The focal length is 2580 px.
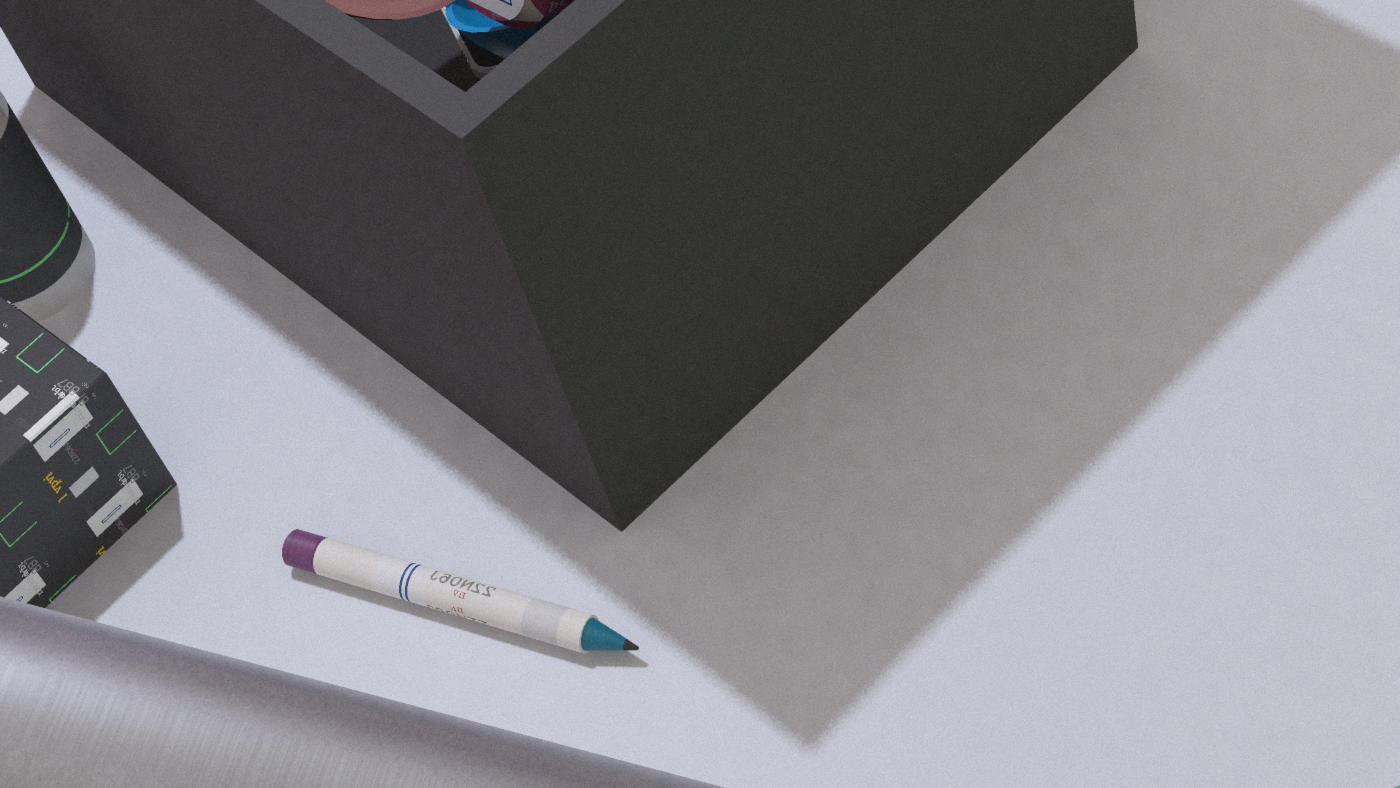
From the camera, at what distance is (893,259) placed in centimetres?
100.6

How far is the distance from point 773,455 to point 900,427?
49 mm

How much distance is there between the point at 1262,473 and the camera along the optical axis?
92.4 cm

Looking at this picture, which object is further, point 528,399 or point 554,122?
point 528,399

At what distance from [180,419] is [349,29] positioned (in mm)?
264

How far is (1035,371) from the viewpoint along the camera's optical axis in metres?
0.971

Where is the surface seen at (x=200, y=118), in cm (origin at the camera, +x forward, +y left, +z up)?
(100.5, 19.5, 10.7)

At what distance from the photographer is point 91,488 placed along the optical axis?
3.236ft

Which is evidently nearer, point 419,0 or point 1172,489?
point 1172,489

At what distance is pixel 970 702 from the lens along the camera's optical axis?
892mm

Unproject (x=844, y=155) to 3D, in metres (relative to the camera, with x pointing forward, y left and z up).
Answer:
(0.946, -0.053, 0.087)

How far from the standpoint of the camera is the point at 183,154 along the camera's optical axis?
106.4cm

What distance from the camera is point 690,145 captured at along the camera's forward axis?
0.877 meters

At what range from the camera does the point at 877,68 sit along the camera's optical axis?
933 mm

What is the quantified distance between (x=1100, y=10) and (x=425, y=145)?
325mm

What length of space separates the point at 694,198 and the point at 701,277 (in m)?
0.037

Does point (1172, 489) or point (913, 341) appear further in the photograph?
point (913, 341)

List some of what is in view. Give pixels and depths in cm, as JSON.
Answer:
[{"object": "marker", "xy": [451, 593], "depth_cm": 94.7}]
